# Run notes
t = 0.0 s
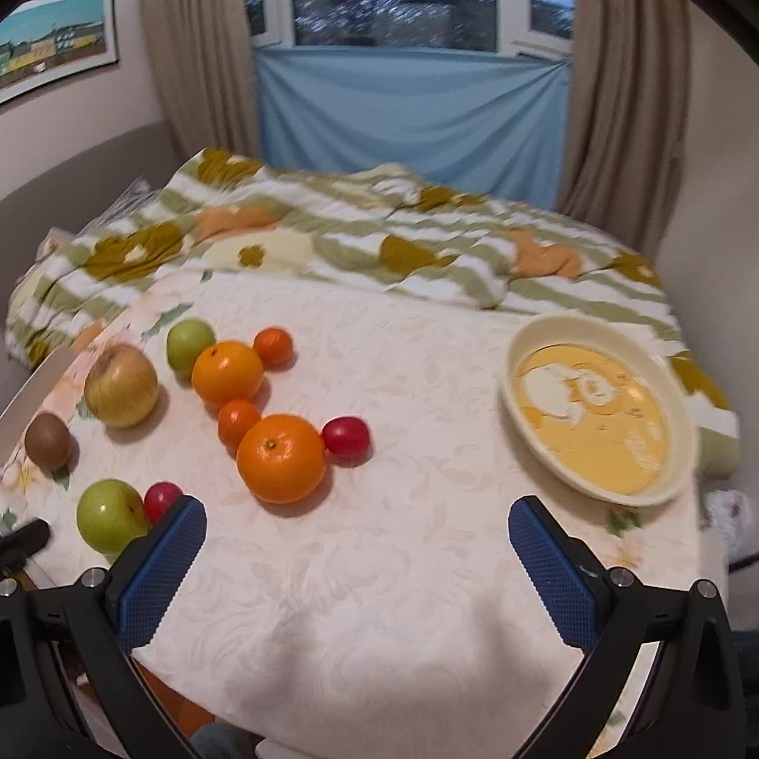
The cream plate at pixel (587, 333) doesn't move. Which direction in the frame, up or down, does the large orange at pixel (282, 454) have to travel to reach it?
up
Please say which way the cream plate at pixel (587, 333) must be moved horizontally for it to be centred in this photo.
left
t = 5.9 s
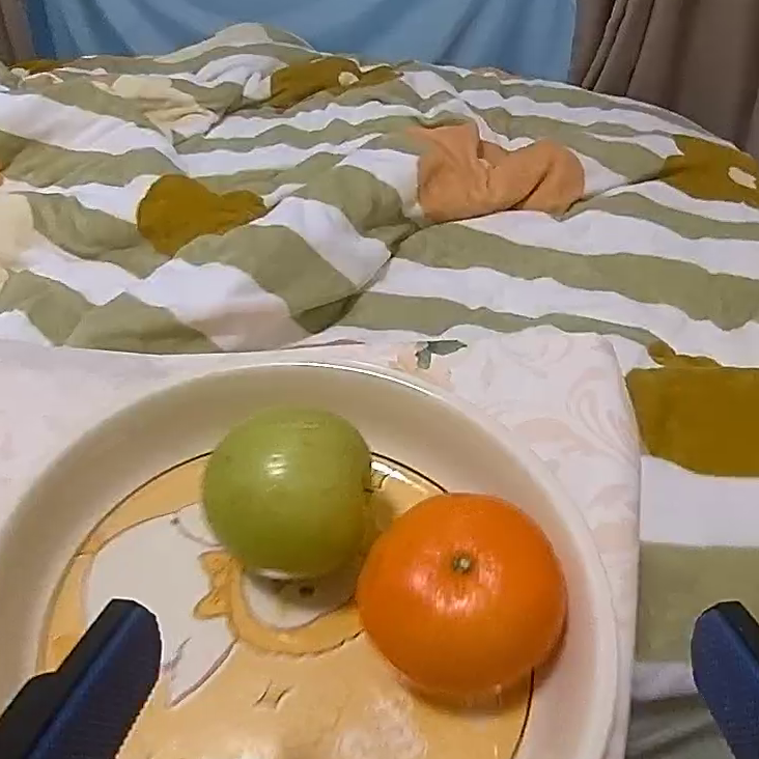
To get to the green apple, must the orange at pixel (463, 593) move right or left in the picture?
left
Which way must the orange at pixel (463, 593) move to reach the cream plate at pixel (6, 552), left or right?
left
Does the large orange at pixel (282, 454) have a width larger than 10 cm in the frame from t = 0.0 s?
No
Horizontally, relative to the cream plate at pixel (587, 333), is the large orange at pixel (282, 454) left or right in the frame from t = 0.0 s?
left
